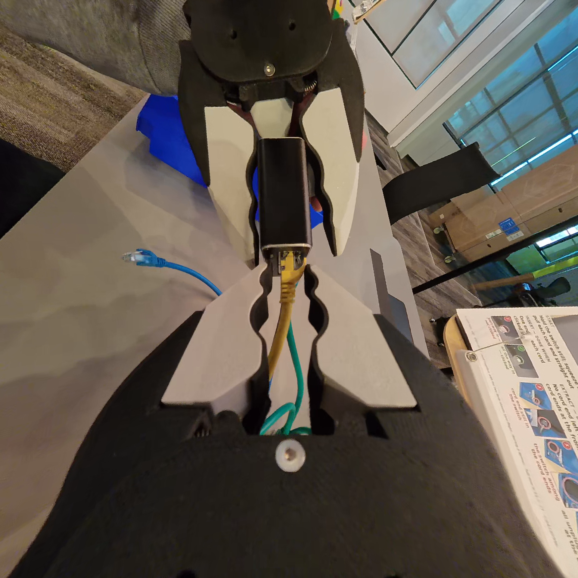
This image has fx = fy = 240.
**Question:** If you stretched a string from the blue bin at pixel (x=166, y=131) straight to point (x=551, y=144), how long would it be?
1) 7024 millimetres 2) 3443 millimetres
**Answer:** 1

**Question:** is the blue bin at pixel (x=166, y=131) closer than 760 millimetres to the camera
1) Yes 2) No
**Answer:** 1

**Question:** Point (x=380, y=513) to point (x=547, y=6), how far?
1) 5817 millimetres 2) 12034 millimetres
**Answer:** 1

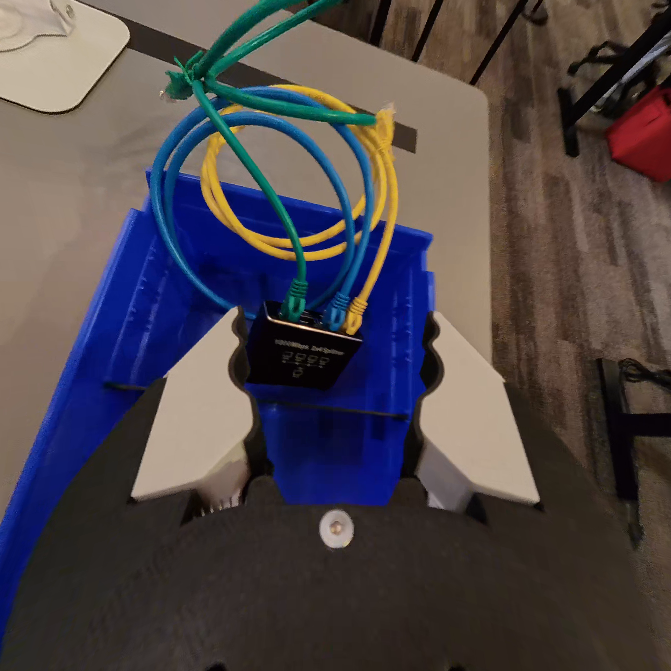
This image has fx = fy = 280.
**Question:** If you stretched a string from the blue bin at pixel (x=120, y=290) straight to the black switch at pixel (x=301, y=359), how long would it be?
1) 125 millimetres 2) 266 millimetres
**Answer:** 1

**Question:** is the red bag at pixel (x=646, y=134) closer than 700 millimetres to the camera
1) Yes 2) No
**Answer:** 2

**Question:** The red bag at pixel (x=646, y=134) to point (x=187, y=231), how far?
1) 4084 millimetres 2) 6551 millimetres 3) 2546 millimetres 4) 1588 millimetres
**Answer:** 3

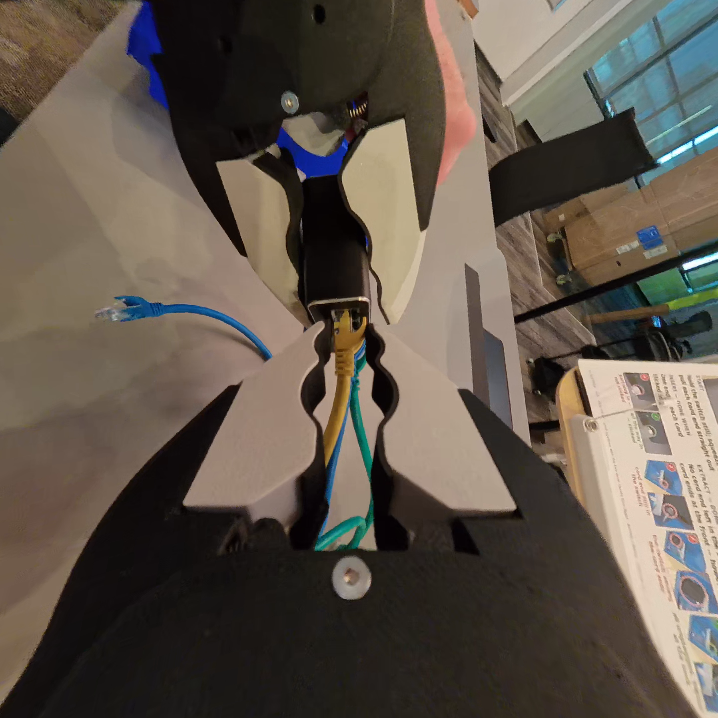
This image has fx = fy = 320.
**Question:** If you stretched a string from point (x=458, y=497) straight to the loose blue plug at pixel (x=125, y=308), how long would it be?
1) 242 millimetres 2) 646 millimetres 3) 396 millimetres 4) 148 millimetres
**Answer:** 1

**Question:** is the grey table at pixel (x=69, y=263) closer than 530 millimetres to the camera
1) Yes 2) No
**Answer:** 1

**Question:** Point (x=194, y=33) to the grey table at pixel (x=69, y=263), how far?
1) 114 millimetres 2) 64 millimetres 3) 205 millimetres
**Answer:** 3

